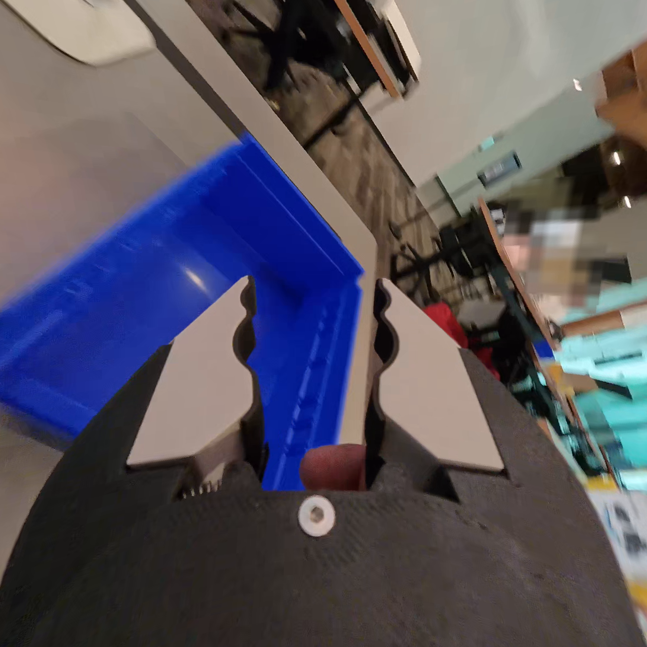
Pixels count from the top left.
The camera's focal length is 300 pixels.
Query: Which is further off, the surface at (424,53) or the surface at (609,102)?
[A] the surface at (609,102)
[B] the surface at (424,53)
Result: [A] the surface at (609,102)
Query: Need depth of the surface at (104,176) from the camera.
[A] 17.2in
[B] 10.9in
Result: [B] 10.9in
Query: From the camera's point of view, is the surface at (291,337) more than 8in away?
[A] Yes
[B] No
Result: [A] Yes
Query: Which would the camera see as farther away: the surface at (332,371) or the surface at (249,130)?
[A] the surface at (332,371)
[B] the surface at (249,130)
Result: [B] the surface at (249,130)
